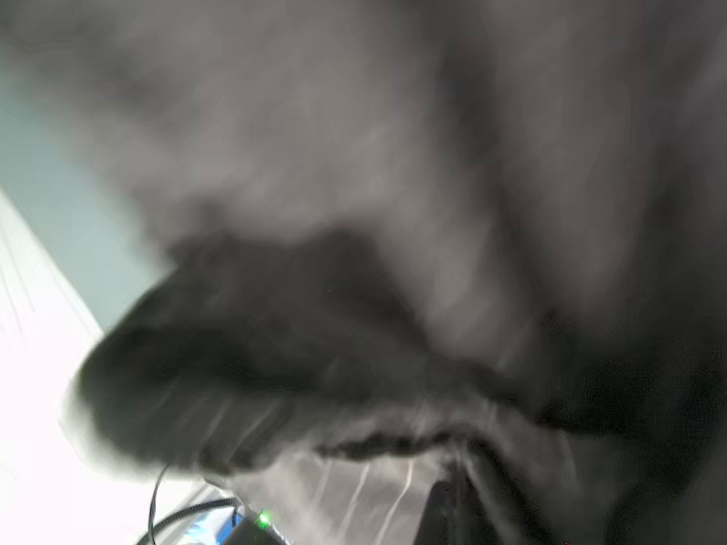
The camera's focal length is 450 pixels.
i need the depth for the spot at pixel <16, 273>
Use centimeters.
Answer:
About 52 cm.
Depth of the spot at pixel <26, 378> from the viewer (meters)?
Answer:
About 0.57 m.
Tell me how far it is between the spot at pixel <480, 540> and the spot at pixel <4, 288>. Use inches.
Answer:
About 23 in.
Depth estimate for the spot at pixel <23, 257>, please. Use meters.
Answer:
About 0.52 m.
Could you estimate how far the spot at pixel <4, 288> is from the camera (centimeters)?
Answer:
About 52 cm.
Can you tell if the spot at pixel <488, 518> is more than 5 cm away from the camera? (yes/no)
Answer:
Yes.
